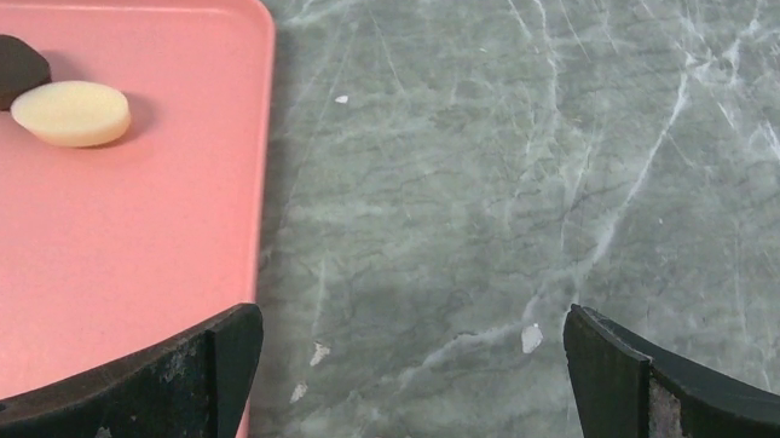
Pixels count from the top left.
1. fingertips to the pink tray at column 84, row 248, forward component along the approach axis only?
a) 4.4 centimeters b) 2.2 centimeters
a) 4.4 centimeters
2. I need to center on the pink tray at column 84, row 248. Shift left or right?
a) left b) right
a) left
